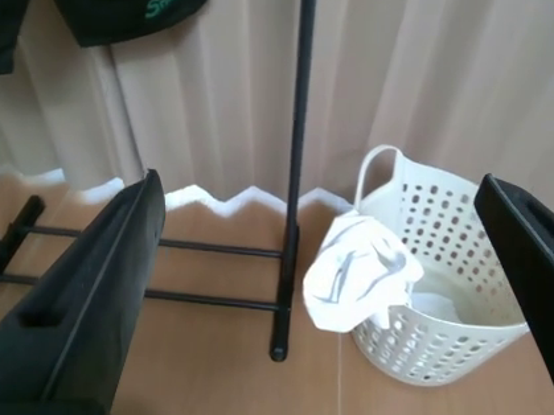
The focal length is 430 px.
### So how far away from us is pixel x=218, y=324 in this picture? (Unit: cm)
roughly 102.1 cm

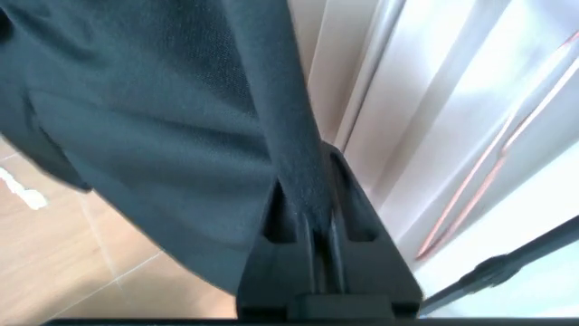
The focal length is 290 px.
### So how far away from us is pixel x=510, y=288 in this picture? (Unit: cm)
roughly 73.7 cm

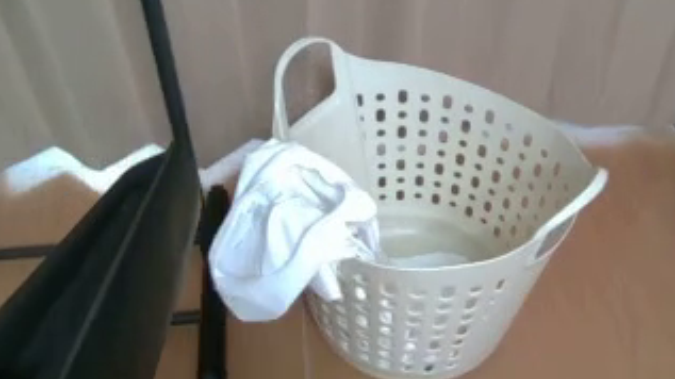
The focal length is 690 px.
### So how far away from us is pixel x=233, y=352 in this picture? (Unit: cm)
roughly 106.2 cm

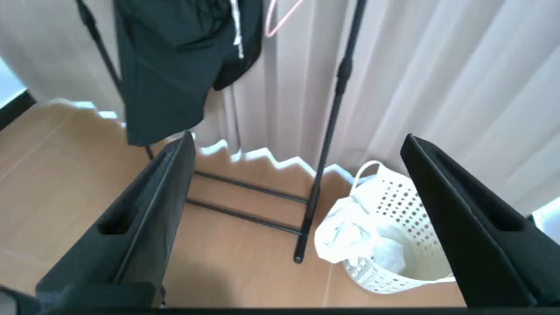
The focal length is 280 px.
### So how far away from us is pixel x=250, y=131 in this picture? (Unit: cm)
roughly 139.0 cm

